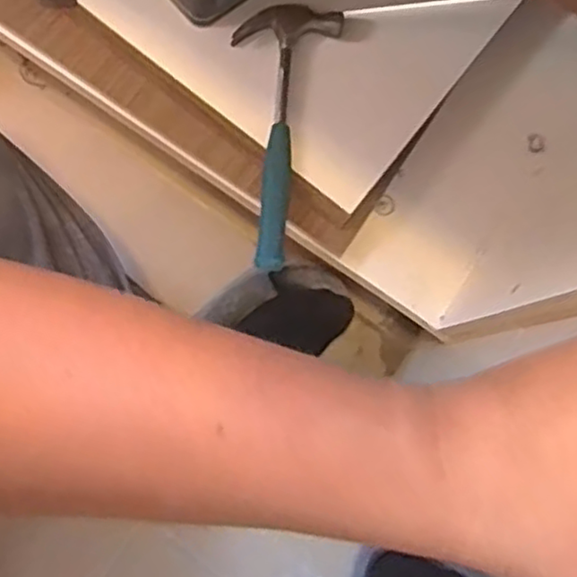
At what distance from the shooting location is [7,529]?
704 millimetres

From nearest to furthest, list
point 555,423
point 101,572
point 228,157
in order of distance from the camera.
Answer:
point 555,423
point 228,157
point 101,572

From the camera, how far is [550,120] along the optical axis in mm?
699

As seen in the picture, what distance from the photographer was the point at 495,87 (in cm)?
71.1

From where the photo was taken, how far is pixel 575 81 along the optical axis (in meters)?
0.70

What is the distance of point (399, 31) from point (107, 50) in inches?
11.21

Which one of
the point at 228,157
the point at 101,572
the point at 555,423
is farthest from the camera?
the point at 101,572

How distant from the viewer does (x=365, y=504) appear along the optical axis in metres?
0.20

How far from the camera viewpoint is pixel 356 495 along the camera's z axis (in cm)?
19.5

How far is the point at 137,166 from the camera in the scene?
2.600ft

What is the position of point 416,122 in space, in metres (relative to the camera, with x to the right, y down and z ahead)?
(0.117, -0.155, 0.641)

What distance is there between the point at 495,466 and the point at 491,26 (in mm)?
585

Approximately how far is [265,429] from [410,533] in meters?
0.04

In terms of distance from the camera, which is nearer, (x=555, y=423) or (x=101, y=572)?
(x=555, y=423)

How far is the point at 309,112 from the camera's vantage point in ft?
2.07

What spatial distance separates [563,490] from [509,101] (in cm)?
59.9

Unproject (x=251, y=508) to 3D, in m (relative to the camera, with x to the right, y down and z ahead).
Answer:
(-0.011, 0.061, 0.203)

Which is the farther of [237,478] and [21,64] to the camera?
[21,64]

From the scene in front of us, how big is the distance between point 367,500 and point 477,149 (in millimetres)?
561

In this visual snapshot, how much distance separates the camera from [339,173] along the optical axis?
0.62 metres

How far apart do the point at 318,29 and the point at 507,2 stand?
198mm

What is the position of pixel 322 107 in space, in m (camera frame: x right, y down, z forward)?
(0.032, -0.170, 0.635)

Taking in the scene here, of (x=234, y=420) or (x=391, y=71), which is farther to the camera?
(x=391, y=71)
